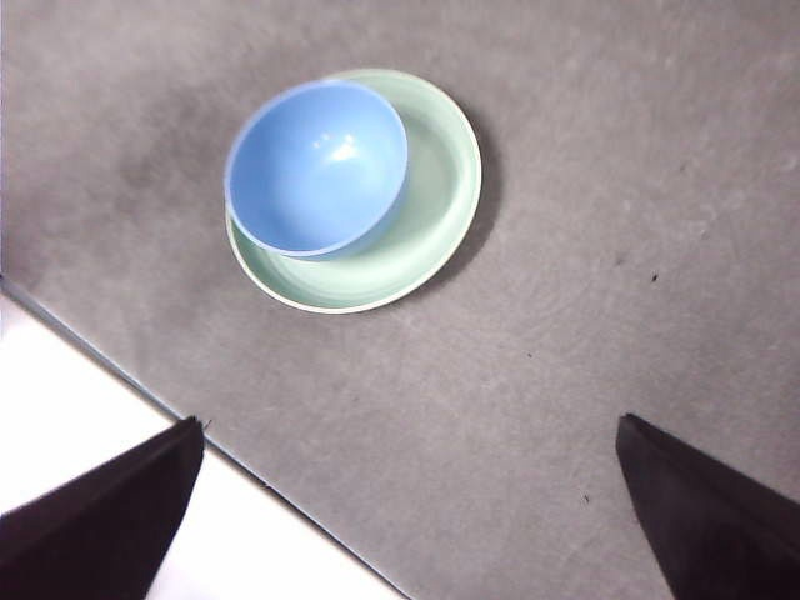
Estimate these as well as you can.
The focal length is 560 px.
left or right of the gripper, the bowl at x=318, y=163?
It's left for the bowl at x=318, y=163.

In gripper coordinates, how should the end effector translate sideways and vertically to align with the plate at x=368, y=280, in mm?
It's 31 mm left and 64 mm down.

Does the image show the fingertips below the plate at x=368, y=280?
Yes.

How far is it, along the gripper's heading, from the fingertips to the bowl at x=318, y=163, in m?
Something like 0.345 m.

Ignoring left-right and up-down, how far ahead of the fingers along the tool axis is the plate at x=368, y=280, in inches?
Around 11.1 in to go.

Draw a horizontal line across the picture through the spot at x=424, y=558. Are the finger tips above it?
Yes.

